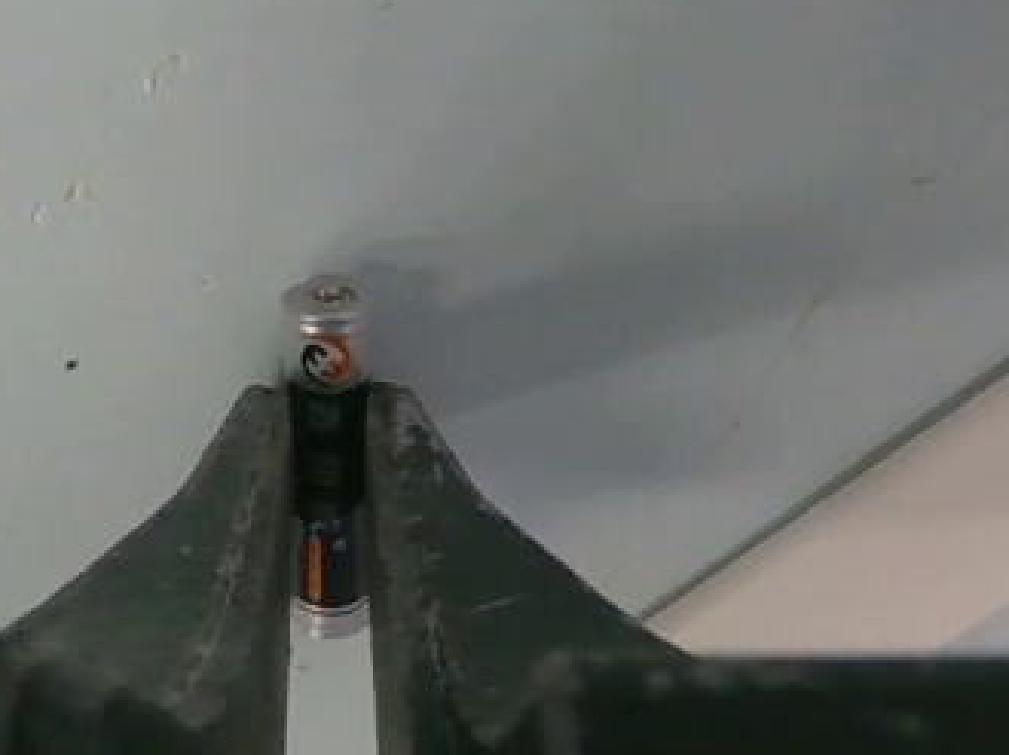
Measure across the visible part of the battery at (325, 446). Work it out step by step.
Actual size ≈ 3.8 cm
Edges: (325, 276), (325, 634)
Apparent size = 634 − 276 = 358 px
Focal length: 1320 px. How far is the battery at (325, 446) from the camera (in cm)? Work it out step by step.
Depth = focal length × actual size ÷ apparent size = 1320 × 3.8 ÷ 358 = 14.0 cm
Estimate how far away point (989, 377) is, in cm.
15.8
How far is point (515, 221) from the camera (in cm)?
14.5
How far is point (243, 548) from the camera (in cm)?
9.3
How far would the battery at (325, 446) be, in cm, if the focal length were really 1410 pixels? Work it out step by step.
Depth = focal length × actual size ÷ apparent size = 1410 × 3.8 ÷ 358 = 15.0 cm
